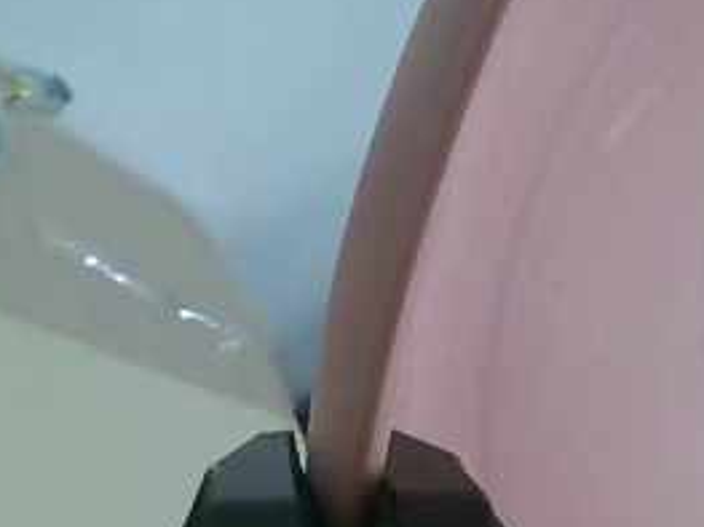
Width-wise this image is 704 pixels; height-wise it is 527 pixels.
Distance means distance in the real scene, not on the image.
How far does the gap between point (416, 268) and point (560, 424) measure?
6.3cm

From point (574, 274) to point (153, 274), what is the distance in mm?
585

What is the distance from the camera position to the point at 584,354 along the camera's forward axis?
0.134m

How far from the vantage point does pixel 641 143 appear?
0.131m

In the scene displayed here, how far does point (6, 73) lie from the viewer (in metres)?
0.560

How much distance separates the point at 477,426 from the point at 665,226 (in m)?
0.038

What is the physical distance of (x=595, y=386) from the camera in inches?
5.40

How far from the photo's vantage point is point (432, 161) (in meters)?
0.078

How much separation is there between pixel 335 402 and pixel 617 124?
0.060m

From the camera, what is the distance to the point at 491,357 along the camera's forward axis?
0.398 ft

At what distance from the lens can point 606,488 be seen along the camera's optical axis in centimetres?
14.5

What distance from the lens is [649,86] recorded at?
0.424 ft

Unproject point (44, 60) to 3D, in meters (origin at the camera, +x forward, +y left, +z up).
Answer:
(0.640, 0.188, 0.124)

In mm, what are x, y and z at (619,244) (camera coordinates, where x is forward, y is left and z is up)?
(133, -32, 2)

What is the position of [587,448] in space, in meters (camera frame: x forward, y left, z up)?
(0.139, -0.030, -0.024)

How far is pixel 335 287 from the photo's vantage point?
3.33 inches
